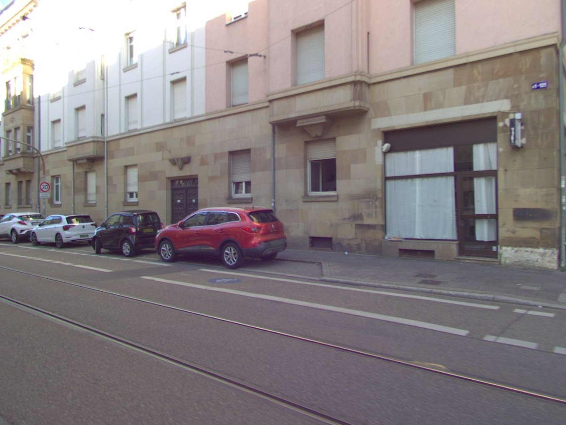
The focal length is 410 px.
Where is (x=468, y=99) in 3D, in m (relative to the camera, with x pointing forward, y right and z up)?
(11.08, 4.76, 2.84)

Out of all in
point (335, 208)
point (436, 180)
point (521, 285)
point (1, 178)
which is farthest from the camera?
point (1, 178)

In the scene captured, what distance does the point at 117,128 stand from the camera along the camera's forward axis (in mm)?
21105

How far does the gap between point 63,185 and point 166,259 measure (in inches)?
643

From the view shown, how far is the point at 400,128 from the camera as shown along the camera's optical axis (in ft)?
39.8

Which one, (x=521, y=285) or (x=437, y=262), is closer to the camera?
(x=521, y=285)

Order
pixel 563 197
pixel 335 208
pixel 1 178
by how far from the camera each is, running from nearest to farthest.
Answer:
pixel 563 197
pixel 335 208
pixel 1 178

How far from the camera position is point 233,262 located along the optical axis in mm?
10872

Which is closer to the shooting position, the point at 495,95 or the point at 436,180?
the point at 495,95

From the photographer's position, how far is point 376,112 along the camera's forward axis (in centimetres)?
1258

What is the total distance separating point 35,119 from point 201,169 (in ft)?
58.6

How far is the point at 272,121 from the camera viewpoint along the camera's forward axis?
1412 centimetres

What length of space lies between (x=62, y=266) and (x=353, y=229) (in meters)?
8.85

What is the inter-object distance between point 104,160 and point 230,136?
30.9 feet

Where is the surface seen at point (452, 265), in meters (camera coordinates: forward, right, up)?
(11.09, 4.32, -1.31)

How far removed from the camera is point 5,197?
102 feet

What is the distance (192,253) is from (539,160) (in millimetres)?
9036

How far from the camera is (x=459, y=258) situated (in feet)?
36.9

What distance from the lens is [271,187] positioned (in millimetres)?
14806

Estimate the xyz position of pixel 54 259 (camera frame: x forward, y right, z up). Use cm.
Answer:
(1414, -812, -163)

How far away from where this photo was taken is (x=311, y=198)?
547 inches

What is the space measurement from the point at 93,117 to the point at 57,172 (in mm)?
6103

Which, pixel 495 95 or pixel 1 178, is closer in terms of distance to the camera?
pixel 495 95
